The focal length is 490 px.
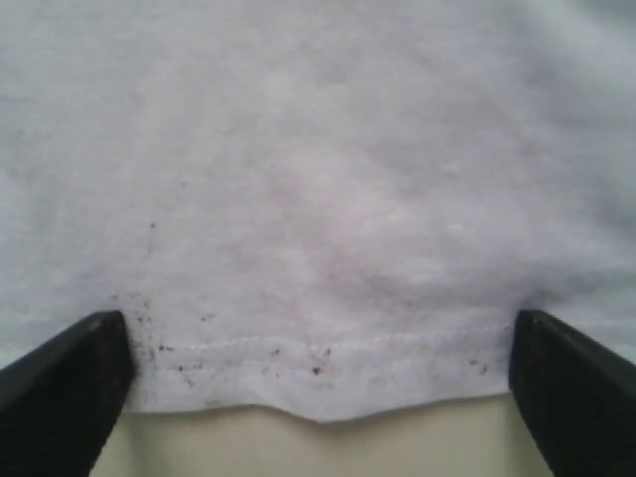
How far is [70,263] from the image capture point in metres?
0.116

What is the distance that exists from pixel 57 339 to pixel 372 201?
0.236 feet

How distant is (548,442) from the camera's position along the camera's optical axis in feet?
0.341

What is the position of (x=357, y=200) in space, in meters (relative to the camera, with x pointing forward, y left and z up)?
(0.112, -0.009, 0.004)

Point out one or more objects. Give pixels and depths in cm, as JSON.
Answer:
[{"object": "stitched hem", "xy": [318, 358], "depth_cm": 12.4}]

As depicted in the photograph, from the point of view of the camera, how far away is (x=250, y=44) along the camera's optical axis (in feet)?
0.331

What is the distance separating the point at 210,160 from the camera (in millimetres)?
109

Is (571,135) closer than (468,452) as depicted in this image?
Yes

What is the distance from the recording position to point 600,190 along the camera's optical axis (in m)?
0.111

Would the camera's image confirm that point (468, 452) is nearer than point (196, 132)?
No

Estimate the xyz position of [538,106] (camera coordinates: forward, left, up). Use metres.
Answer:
(0.105, -0.047, 0.023)

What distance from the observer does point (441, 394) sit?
4.97 inches

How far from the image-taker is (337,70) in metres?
0.103

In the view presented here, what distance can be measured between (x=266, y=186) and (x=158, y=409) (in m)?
0.065

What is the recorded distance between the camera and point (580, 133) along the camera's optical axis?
107 mm

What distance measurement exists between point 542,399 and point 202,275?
0.081 m

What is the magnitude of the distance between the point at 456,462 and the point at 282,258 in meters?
0.075
